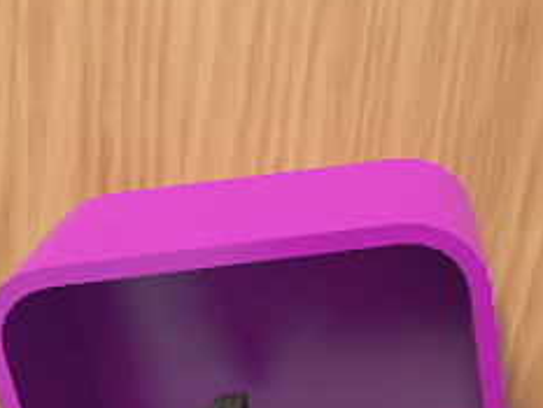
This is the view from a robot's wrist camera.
the tray at 276,332 further than 7 cm from cam

Yep

distance from camera to the spot at 499,157? I need it in centimetres.

15.5

At what distance from the camera does the spot at 450,322 appear? I need it in centimetres.

16.3

What's the z-distance of the spot at 143,197 from the camera? I need it in centimetres.

16.0

Tell me the distance from the viewpoint to the spot at 506,43. I need it in centimetres.

14.8

Please report the distance between the lens and the spot at 117,24. I need it in centimetres.

15.5

